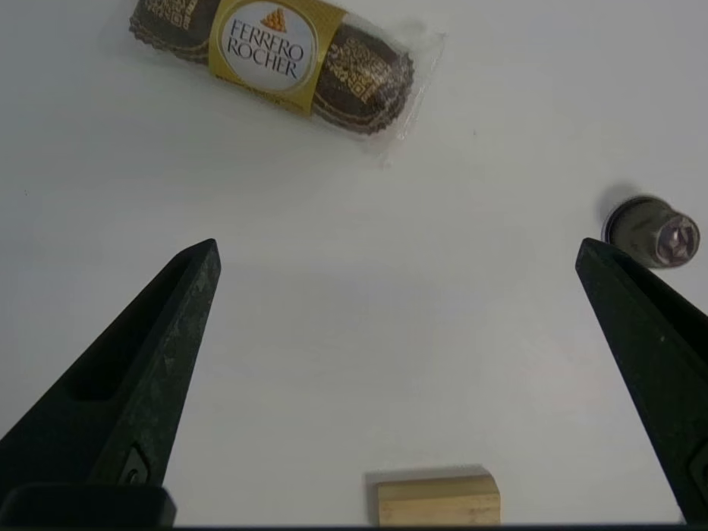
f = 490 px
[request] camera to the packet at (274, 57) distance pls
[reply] 18.2 cm
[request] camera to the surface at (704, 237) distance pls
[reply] 23.3 cm
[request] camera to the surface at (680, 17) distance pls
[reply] 21.4 cm
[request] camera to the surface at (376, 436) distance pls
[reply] 24.9 cm
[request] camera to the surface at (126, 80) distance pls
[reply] 21.6 cm
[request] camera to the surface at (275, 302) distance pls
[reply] 23.5 cm
